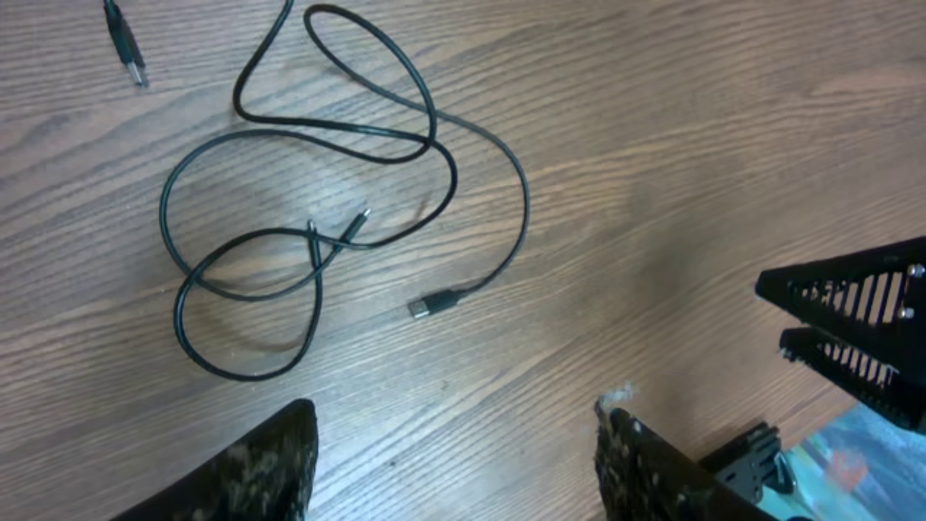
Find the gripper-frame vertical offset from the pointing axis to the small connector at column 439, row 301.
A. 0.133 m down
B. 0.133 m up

A.

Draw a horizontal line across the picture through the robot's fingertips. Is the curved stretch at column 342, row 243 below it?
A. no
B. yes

A.

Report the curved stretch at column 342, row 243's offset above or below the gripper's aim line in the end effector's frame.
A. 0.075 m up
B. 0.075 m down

B.

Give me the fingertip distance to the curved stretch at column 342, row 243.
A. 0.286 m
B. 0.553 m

A.

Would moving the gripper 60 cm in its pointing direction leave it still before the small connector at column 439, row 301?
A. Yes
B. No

B.

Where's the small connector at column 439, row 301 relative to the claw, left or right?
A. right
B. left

B.

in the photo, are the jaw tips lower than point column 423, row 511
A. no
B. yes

A.

